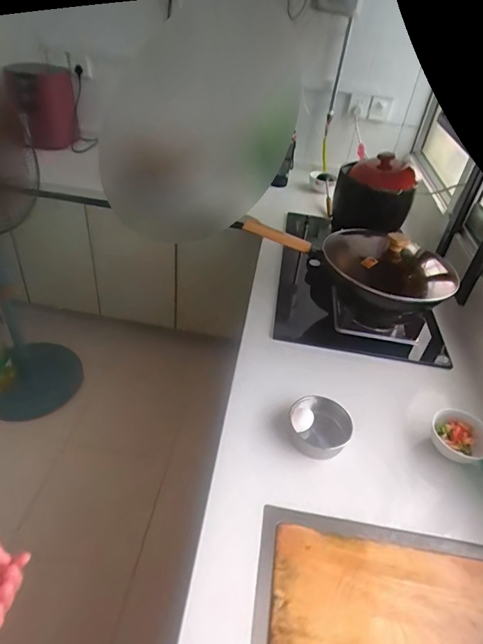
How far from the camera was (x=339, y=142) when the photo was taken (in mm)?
1855

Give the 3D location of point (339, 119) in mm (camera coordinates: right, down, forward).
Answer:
(425, -883, 1810)

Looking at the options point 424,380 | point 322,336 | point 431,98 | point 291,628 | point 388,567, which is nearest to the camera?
point 291,628

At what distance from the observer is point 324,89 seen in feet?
5.562

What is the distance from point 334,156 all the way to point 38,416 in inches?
68.86

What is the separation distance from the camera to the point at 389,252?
101.3cm

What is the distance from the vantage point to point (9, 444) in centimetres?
174.5

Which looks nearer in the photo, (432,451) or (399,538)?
(399,538)

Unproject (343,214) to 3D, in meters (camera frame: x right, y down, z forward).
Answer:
(0.327, -0.344, 1.325)

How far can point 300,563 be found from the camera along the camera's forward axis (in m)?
0.620

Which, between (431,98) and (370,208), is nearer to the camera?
(370,208)

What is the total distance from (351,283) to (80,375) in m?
1.349

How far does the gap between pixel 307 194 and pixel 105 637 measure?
68.40 inches

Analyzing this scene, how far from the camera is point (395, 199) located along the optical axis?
1.230 m

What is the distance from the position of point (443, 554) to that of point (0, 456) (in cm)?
173.0

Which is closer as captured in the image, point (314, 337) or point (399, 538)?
point (399, 538)

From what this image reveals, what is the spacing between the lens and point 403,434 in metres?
0.829

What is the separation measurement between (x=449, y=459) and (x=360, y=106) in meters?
1.547

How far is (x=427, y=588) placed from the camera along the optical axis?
0.603m

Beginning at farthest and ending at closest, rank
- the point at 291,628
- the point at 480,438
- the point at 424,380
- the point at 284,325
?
the point at 284,325 > the point at 424,380 > the point at 480,438 > the point at 291,628

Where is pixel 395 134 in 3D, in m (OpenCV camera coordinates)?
(0.678, -0.824, 1.825)

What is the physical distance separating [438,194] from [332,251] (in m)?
0.605

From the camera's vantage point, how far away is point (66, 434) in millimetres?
1775
